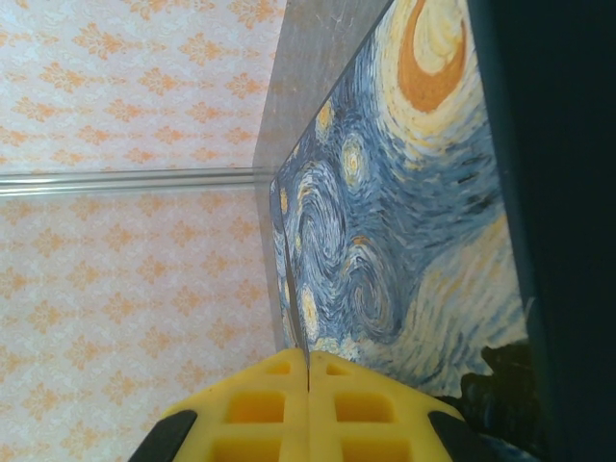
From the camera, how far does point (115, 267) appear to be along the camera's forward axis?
2.415ft

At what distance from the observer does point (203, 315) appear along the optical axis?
744 millimetres

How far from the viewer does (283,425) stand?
2.37 inches

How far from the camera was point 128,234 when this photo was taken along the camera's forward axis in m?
0.76

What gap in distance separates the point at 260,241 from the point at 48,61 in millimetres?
477

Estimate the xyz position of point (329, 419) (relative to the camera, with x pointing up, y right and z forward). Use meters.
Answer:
(-0.032, 0.003, 0.062)

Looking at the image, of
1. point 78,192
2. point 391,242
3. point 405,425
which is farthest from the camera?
point 78,192

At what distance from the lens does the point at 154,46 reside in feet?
1.60

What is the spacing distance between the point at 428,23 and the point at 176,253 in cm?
76.8

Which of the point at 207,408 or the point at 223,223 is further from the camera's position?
the point at 223,223

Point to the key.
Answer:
(303, 345)

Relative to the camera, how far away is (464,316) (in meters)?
0.07

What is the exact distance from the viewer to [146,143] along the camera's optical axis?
27.43 inches

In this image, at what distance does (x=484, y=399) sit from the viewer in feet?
0.21

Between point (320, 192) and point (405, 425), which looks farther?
point (320, 192)

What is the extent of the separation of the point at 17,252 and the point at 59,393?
27.4cm

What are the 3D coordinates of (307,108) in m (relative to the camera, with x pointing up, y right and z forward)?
(0.123, -0.005, 0.385)

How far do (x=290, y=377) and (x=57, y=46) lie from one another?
56.1 centimetres
